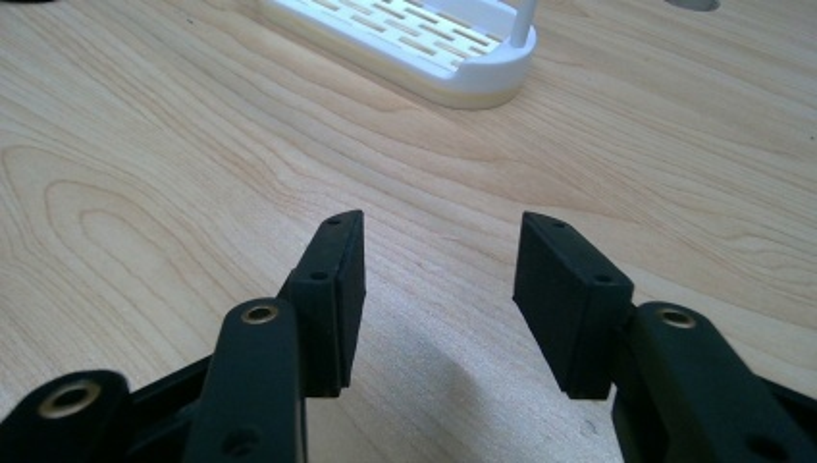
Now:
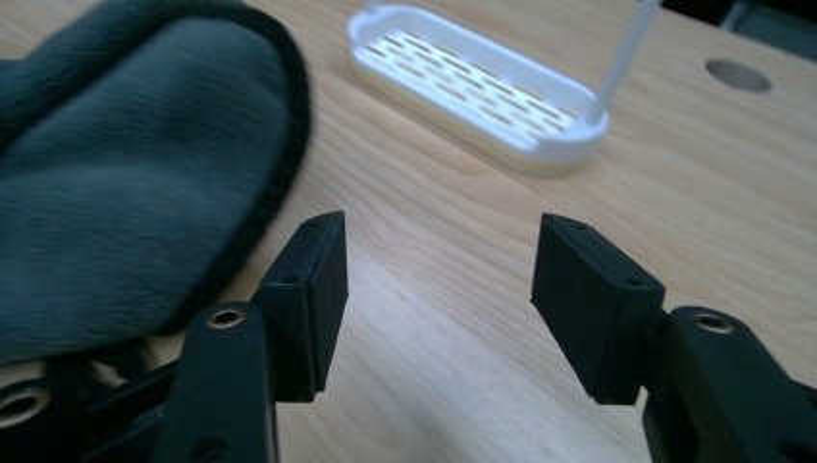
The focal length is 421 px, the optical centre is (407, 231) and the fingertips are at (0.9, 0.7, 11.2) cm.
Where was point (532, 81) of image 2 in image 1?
[460, 9]
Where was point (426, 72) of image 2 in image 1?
[342, 5]
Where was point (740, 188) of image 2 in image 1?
[681, 108]
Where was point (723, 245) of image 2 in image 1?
[661, 168]
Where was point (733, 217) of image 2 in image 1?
[672, 138]
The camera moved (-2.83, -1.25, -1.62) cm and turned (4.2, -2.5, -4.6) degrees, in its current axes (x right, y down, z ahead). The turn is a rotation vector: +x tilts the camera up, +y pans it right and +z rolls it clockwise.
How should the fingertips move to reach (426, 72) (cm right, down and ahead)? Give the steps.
In image 1: (342, 5)
Lens distortion: small
Corrected for the turn = (342, 5) rotated by (-4.2, 2.5, 4.6) degrees = (379, 41)
Parallax in x = 379 - 426 = -47 px
Pixels from centre = 379 - 407 = -28 px
Depth = (focal length * move right - pixels from centre * move ahead) / parallax = (421 * (-2.83) - (-28) * (-1.62)) / (-47) = (-1191.43 - 45.36) / (-47) = -1236.79 / (-47) = 26.3 cm
Right of the camera = (x - centre x) * depth / focal length = (426 - 407) * 26.3 / 421 = 1.2 cm
Down from the camera = (y - centre y) * depth / focal length = (72 - 231) * 26.3 / 421 = -9.9 cm
Offset = (right, down, depth) - fingertips = (1.2, -9.9, 26.3) - (0.9, 0.7, 11.2) = (0.3, -10.6, 15.1) cm
Between the fingers? no
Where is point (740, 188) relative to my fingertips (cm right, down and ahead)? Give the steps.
In image 1: (681, 108)
Lens distortion: small
Corrected for the turn = (681, 108) rotated by (-4.2, 2.5, 4.6) degrees = (711, 161)
Parallax in x = 711 - 740 = -29 px
Pixels from centre = 711 - 407 = 304 px
Depth = (focal length * move right - pixels from centre * move ahead) / parallax = (421 * (-2.83) - 304 * (-1.62)) / (-29) = (-1191.43 - (-492.48)) / (-29) = -698.95 / (-29) = 24.1 cm
Right of the camera ≈ 19.3 cm
Down from the camera ≈ -2.5 cm
Offset = (right, down, depth) - fingertips = (19.3, -2.5, 24.1) - (0.9, 0.7, 11.2) = (18.4, -3.2, 12.9) cm
Between the fingers? no
